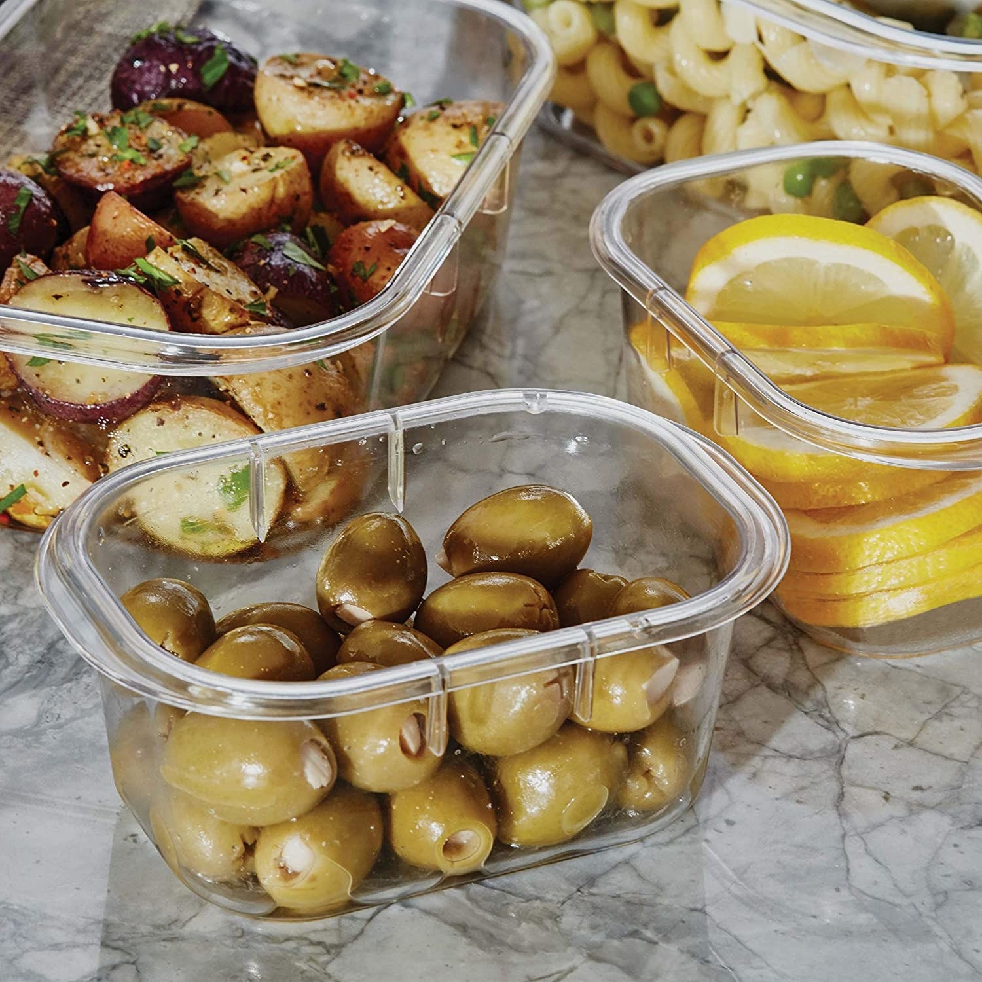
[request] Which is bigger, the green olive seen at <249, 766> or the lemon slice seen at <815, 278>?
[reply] the lemon slice
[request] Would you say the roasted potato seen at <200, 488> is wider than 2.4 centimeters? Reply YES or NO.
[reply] YES
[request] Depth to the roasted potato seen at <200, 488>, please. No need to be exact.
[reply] 42 centimeters
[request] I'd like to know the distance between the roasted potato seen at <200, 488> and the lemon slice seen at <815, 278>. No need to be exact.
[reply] 16 centimeters
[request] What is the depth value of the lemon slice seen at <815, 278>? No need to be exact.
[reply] 49 centimeters
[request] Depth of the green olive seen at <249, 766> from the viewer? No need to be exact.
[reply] 36 centimeters
